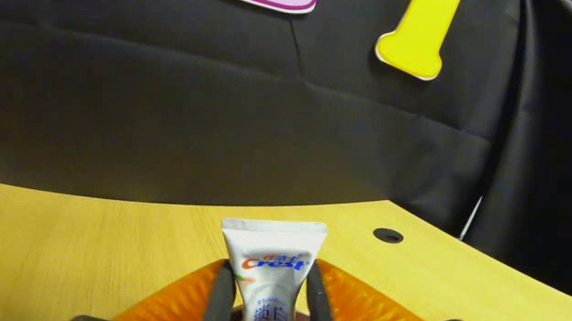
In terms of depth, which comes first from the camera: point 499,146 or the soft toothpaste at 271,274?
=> The soft toothpaste at 271,274
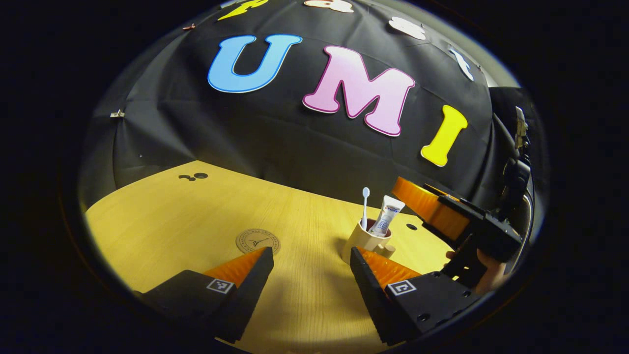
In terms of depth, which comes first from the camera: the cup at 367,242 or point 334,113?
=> The cup at 367,242
